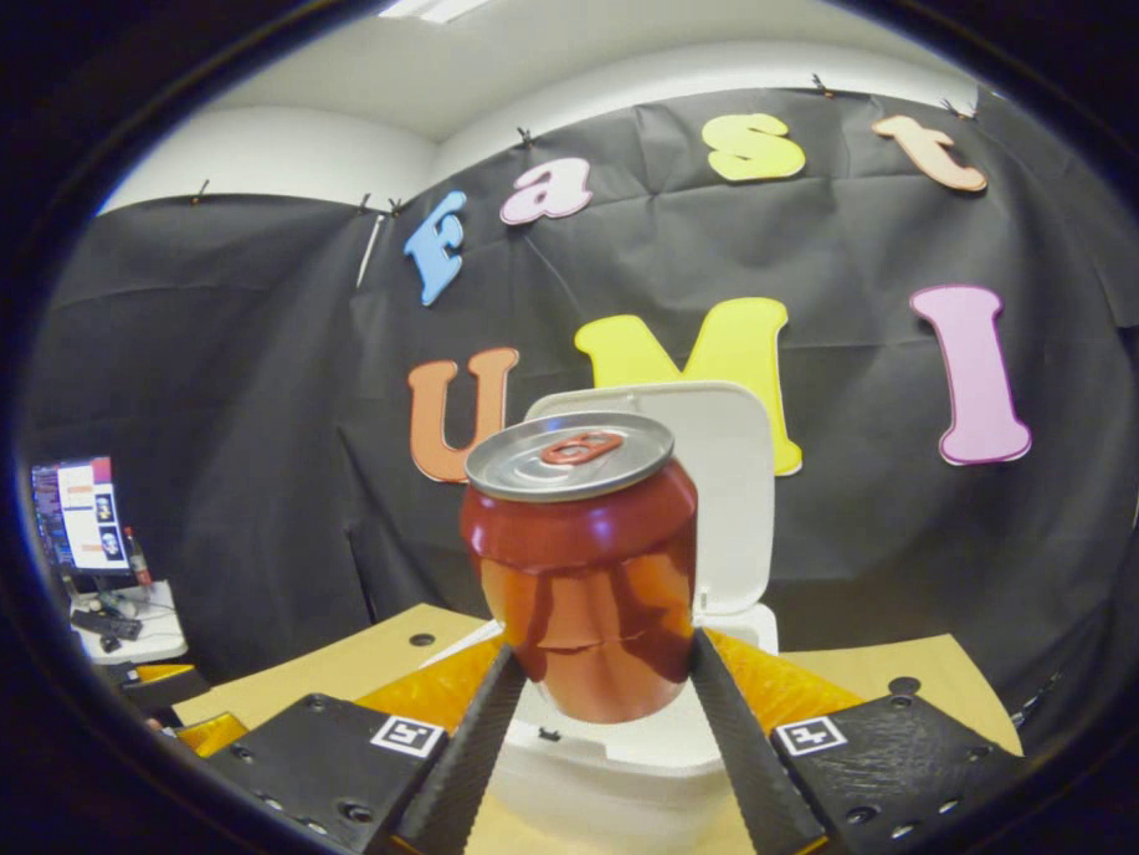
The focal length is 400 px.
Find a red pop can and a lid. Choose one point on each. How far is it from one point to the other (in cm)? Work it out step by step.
Red pop can: at (576, 520), depth ~ 8.4 cm
Lid: at (576, 455), depth ~ 10.0 cm
Difference in the image plane ~ 1.6 cm
Depth difference = 10.0 - 8.4 = 1.6 cm
Total distance = sqrt(difference in the image plane**2 + depth difference**2) = sqrt(1.6**2 + 1.6**2) = 2.3 cm
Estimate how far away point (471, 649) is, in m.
0.120
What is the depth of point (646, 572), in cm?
9.0
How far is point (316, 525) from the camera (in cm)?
84.0
